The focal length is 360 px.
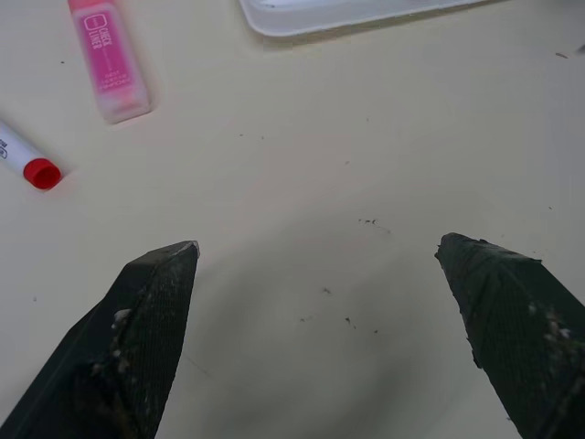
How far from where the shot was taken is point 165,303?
0.08 m

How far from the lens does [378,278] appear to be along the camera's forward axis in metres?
0.16

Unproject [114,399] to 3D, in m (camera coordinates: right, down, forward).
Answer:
(-0.029, 0.029, 0.059)

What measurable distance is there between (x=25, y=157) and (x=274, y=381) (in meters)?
0.15

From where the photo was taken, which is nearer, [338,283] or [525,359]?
[525,359]

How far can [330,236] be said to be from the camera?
0.17m

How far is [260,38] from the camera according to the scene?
8.46 inches

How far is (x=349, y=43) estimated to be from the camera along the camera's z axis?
0.695ft

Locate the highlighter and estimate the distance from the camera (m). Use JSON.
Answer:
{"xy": [108, 58], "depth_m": 0.191}

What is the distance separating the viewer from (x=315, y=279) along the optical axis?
157 millimetres

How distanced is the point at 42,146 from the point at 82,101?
3.4cm

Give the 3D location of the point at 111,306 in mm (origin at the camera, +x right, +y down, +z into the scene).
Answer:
(-33, 16, 65)

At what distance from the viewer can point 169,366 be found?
0.08 meters

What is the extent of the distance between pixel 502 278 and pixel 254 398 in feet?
0.33

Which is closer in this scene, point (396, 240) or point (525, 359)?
point (525, 359)

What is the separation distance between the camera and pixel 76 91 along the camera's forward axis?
20.2cm

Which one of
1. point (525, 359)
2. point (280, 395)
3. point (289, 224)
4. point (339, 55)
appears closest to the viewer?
point (525, 359)

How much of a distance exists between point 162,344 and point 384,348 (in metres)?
0.10
